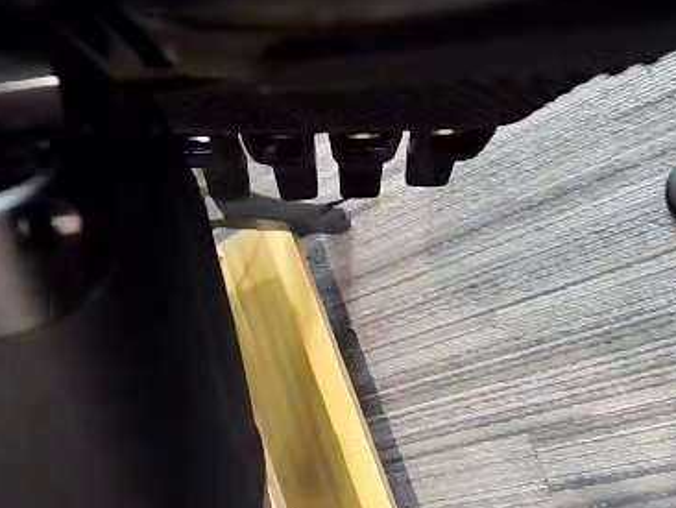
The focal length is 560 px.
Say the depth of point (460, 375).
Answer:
61.1 cm or so.
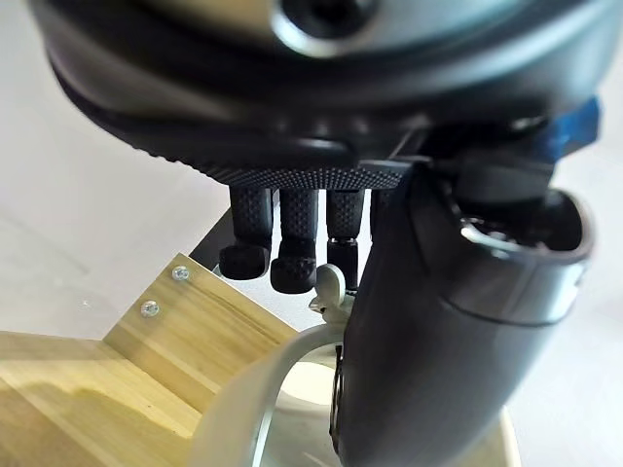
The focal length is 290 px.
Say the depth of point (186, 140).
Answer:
5.7 cm or so.
